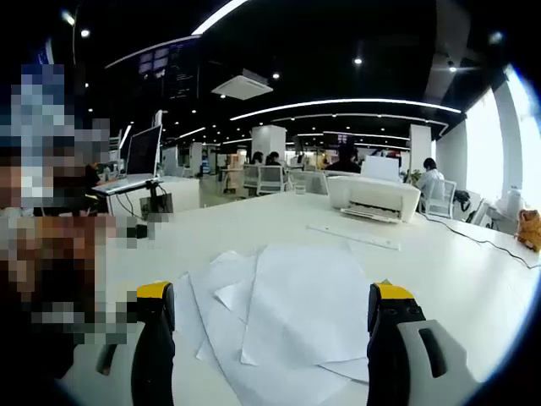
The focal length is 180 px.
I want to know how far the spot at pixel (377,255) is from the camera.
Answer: 35.7 centimetres
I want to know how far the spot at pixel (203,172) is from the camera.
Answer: 528.4 centimetres
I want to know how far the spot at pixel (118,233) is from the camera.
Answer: 40.8 centimetres
